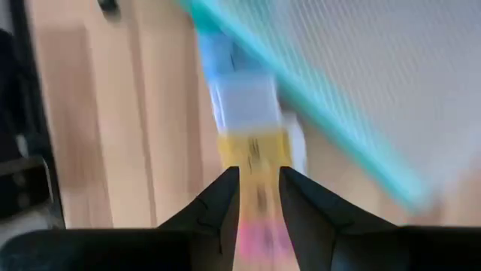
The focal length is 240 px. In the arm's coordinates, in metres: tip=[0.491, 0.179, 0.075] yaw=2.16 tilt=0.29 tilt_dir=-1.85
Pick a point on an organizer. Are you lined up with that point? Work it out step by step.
Organizer: at (252, 151)
Going straight down, the gripper lands at: (271, 156)
Error right in the picture ≈ -0.012 m
Error up in the picture ≈ 0.002 m
Picture right, in the arm's axes = (cos(yaw), sin(yaw)) = (cos(2.16), sin(2.16)) = (-0.556, 0.831)
Picture up, in the arm's axes = (-sin(yaw), cos(yaw)) = (-0.831, -0.556)
Move = error right × picture right + error up × picture up = -0.012 × (-0.556, 0.831) + 0.002 × (-0.831, -0.556) = (0.005, -0.011) m
New position = tip + move = (0.491, 0.179) + (0.005, -0.011) = (0.496, 0.168) m
Distance to move = √(0.005² + (-0.011)²) = 0.012 m
Lined up (within 0.02 m)? 0.012 < 0.02, so yes
